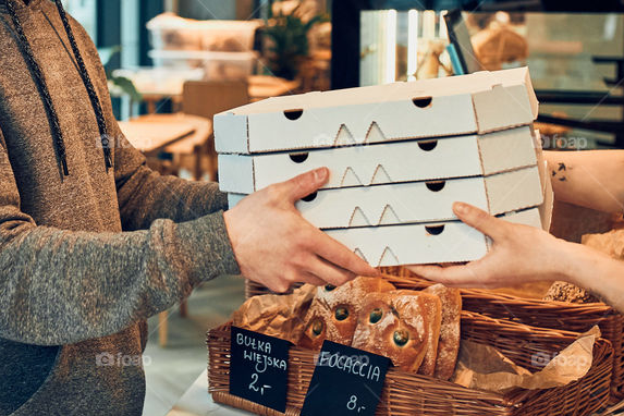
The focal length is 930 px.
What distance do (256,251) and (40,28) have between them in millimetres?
513

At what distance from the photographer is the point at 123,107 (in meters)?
8.61

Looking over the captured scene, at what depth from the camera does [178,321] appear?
4780mm

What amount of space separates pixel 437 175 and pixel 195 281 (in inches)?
13.0

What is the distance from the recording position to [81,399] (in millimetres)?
1365

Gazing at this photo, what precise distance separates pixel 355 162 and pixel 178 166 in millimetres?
5160

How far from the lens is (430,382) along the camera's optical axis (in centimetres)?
142

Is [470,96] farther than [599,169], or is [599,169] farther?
[599,169]

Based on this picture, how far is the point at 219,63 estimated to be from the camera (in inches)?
310

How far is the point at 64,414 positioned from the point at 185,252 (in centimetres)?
36

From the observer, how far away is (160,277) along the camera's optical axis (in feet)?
3.76

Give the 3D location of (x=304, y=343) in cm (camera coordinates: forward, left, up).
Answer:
(160, 1, -23)

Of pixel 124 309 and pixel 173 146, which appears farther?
pixel 173 146

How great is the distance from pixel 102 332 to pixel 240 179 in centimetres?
27

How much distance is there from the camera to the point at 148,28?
842cm

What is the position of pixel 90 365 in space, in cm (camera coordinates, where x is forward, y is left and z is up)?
(138, 33, -23)

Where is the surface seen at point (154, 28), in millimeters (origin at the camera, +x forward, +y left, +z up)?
(8020, 1373, 1557)

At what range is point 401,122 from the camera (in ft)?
3.78

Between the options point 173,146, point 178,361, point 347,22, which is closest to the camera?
point 347,22

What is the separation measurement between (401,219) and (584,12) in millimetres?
1346

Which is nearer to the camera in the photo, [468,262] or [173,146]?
[468,262]

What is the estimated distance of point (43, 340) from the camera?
3.86 feet

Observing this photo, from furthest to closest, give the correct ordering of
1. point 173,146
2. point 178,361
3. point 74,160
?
point 173,146 → point 178,361 → point 74,160
